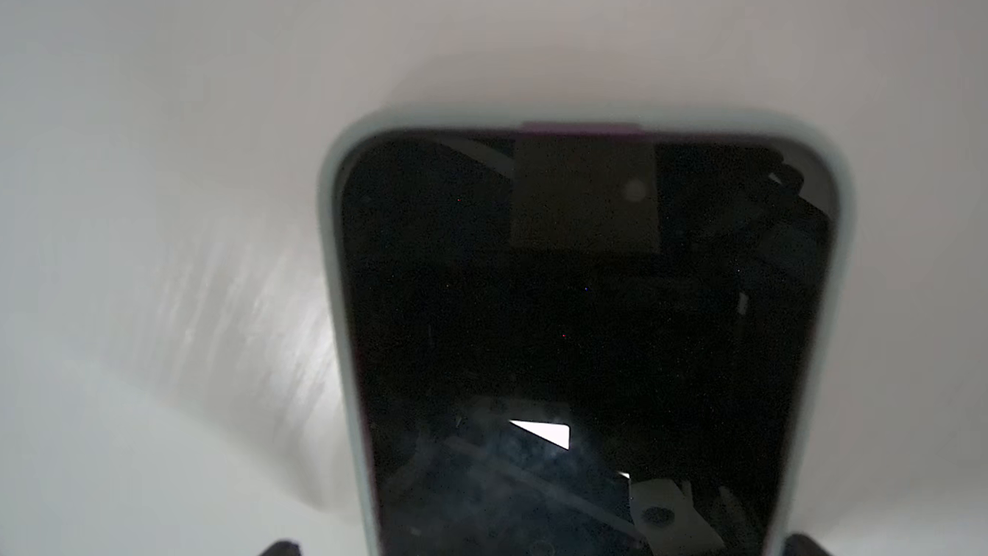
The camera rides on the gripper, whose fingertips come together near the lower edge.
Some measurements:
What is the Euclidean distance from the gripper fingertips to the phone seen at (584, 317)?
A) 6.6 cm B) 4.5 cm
B) 4.5 cm
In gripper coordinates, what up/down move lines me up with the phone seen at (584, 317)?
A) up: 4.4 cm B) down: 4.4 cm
A) up: 4.4 cm
